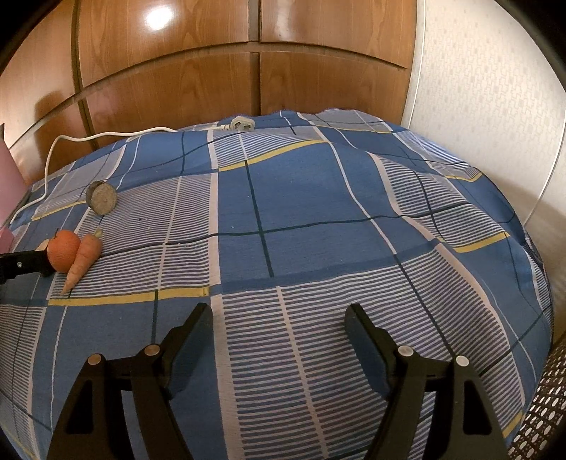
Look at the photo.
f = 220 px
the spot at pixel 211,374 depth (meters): 0.094
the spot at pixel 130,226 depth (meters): 0.172
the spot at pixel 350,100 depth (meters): 0.403
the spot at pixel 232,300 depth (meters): 0.125
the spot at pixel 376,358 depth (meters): 0.069
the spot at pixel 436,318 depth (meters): 0.112
